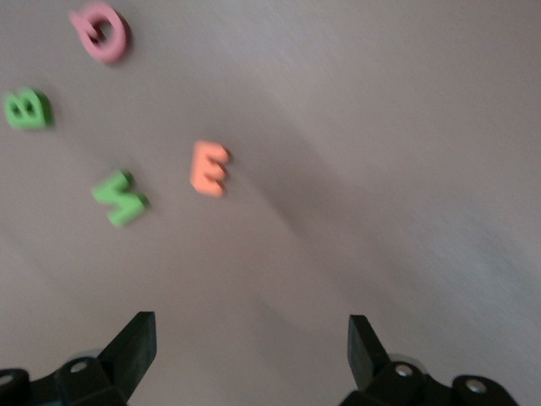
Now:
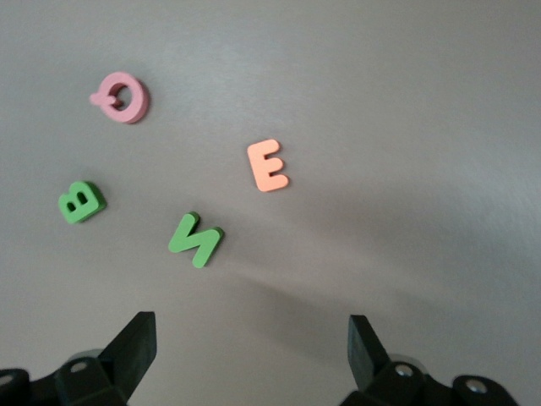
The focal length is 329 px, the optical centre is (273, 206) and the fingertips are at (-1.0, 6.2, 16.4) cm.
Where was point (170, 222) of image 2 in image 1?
[105, 169]
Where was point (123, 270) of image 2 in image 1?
[46, 191]
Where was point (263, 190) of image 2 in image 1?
[195, 188]
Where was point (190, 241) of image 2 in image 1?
[113, 197]
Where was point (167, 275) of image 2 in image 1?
[84, 215]
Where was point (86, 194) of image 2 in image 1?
[35, 107]
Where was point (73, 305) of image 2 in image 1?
out of view
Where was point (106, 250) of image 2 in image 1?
[36, 166]
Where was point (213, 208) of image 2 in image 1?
[148, 178]
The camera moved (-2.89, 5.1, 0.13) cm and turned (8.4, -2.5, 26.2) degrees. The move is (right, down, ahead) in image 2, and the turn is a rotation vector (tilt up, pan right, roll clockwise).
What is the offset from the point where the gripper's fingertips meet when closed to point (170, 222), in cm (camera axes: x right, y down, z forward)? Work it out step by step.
Same point in image 1: (105, 169)
Lens distortion: small
Corrected for the turn = (105, 169) rotated by (-8.4, 2.5, -26.2) degrees = (132, 290)
Disparity in y = 290 - 222 = 68 px
Pixels from centre = 290 - 206 = 84 px
Depth = (focal length * move down - pixels from centre * move ahead) / disparity = (329 * 5.1 - 84 * 0.13) / 68 = (1677.9 - 10.92) / 68 = 1666.98 / 68 = 24.5 cm
Right of the camera = (x - centre x) * depth / focal length = (170 - 273) * 24.5 / 329 = -7.7 cm
Down from the camera = (y - centre y) * depth / focal length = (222 - 206) * 24.5 / 329 = 1.2 cm
From the fingertips = (right, down, depth) - fingertips = (-7.7, 1.2, 24.5) - (-1.0, 6.2, 16.4) = (-6.7, -5.0, 8.1) cm
Between the fingers? no
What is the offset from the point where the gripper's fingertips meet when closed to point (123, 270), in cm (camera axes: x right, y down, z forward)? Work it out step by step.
Same point in image 1: (46, 191)
Lens distortion: small
Corrected for the turn = (46, 191) rotated by (-8.4, 2.5, -26.2) degrees = (88, 336)
Disparity in y = 336 - 270 = 66 px
Pixels from centre = 336 - 206 = 130 px
Depth = (focal length * move down - pixels from centre * move ahead) / disparity = (329 * 5.1 - 130 * 0.13) / 66 = (1677.9 - 16.9) / 66 = 1661 / 66 = 25.2 cm
Right of the camera = (x - centre x) * depth / focal length = (123 - 273) * 25.2 / 329 = -11.5 cm
Down from the camera = (y - centre y) * depth / focal length = (270 - 206) * 25.2 / 329 = 4.9 cm
From the fingertips = (right, down, depth) - fingertips = (-11.5, 4.9, 25.2) - (-1.0, 6.2, 16.4) = (-10.5, -1.3, 8.8) cm
Between the fingers? no
